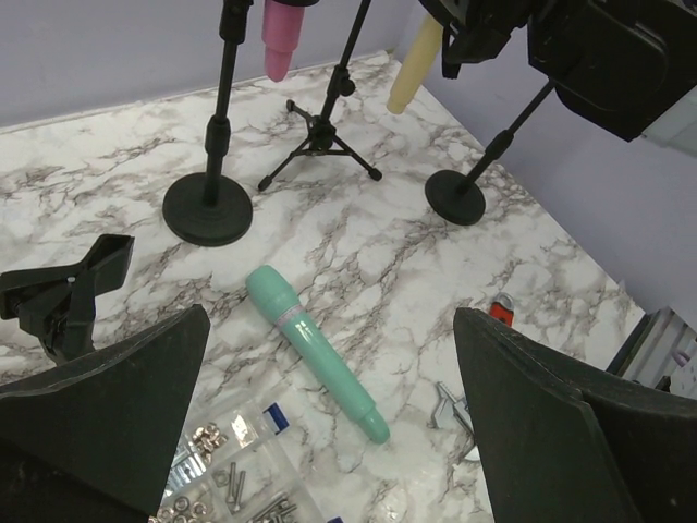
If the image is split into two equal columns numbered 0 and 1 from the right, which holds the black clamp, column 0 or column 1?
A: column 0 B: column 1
B: column 1

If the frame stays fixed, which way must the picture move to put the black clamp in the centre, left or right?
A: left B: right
B: right

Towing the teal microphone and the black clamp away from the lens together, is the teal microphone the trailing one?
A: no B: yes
A: no

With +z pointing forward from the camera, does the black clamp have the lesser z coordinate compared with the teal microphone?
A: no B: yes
B: yes

